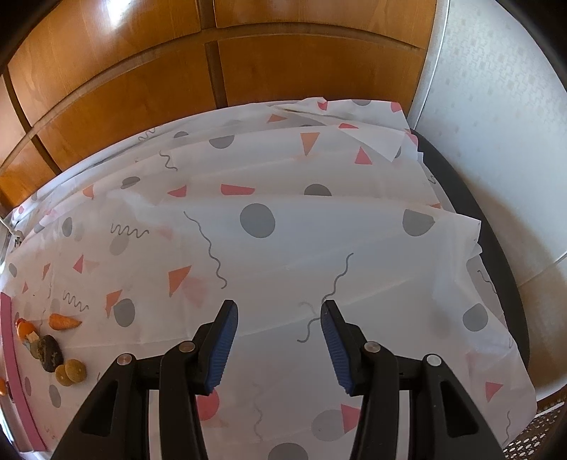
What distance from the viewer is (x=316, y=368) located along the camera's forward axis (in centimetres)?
14.7

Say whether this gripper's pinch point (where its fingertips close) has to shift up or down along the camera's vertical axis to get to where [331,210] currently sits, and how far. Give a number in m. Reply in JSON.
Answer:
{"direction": "up", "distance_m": 0.065}

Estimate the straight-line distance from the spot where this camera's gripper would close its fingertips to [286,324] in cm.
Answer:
4.3

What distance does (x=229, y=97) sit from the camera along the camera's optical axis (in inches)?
11.09

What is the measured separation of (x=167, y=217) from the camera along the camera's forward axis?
0.682 ft

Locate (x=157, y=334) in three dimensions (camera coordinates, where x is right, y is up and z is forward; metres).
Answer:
(-0.108, -0.077, 0.161)

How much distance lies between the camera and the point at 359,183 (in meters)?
0.23

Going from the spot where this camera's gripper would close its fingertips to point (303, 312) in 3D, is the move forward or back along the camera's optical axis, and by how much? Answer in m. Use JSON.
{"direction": "forward", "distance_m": 0.038}

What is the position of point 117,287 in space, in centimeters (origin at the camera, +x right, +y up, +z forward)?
(-17.2, -4.2, 18.2)

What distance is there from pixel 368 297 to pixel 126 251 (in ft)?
0.83

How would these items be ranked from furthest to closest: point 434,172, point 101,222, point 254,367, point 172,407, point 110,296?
point 434,172 > point 101,222 > point 110,296 > point 254,367 > point 172,407

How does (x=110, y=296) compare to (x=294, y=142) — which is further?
(x=294, y=142)

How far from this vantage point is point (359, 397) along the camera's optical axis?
5.25 inches

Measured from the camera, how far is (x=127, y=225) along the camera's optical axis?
21.9 cm

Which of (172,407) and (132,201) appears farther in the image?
(132,201)

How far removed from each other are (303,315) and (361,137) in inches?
8.78

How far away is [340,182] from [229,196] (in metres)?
0.13

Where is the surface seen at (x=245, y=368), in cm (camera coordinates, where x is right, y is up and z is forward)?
(-2.6, -9.4, 14.9)

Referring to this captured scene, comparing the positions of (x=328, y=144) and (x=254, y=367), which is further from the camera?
(x=328, y=144)

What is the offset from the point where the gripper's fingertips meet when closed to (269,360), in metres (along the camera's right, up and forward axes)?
(-0.008, -0.050, 0.023)

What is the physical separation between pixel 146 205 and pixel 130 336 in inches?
5.61

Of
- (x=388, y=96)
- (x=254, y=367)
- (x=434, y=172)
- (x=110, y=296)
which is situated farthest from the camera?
(x=388, y=96)

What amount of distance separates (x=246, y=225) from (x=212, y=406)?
15.6cm

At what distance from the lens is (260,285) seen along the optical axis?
0.18 m

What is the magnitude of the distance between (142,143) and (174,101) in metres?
0.09

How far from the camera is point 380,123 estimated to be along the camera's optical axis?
244 mm

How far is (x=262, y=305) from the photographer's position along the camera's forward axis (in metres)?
0.17
